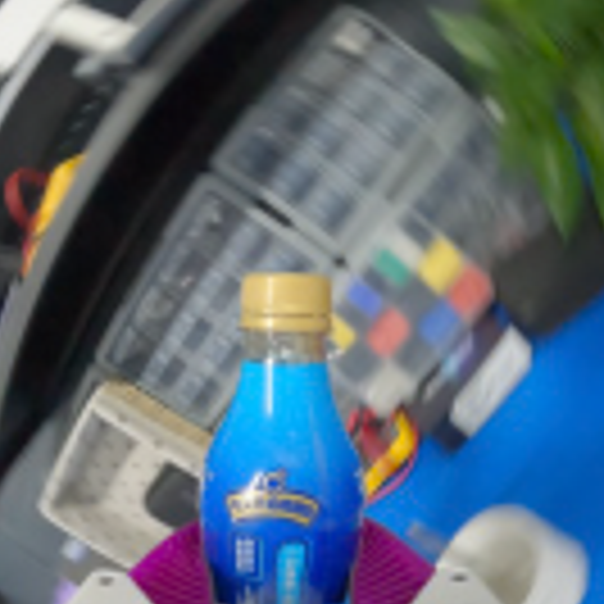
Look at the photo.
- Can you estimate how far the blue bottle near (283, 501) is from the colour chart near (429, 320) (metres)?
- 0.35 metres
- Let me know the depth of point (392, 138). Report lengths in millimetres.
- 425 millimetres
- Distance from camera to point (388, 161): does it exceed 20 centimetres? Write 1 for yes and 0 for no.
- 1
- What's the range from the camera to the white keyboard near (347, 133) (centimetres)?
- 42 centimetres
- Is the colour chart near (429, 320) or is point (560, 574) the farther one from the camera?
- the colour chart near (429, 320)
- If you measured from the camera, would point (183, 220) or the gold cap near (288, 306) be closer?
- the gold cap near (288, 306)
